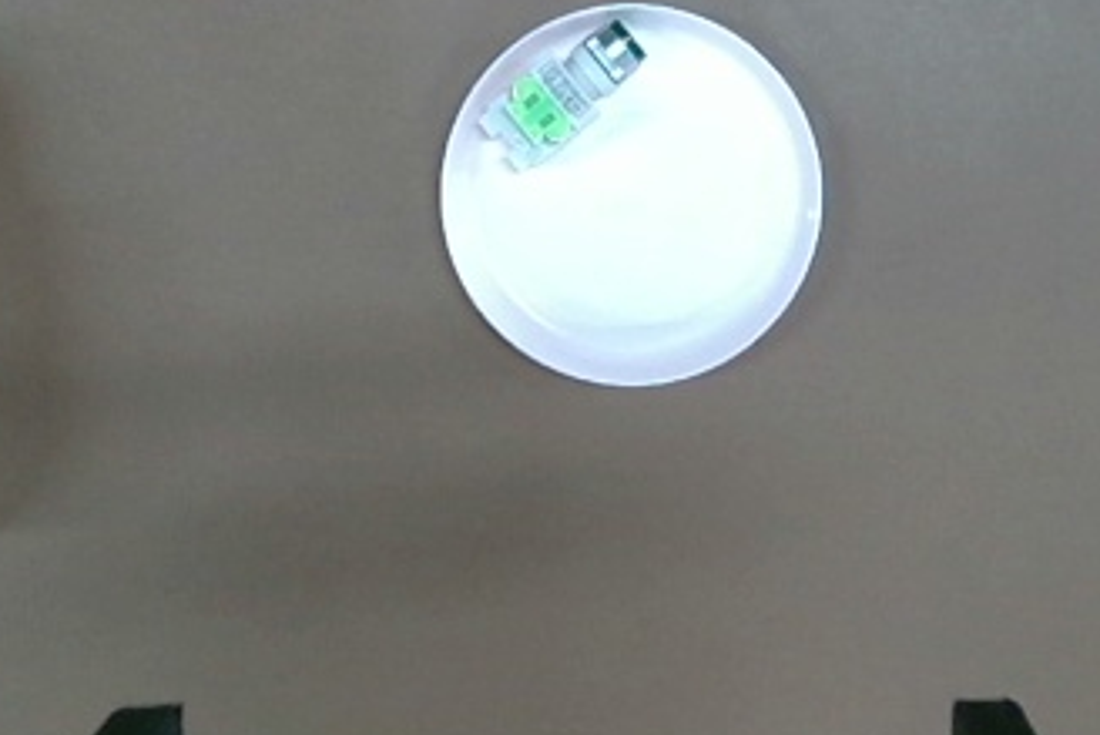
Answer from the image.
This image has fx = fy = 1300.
Prompt: For my lab report, what is the width of the white plate? A rough figure will do. Use a full sentence.
Response: The span of the white plate from edge to edge is 187 mm.

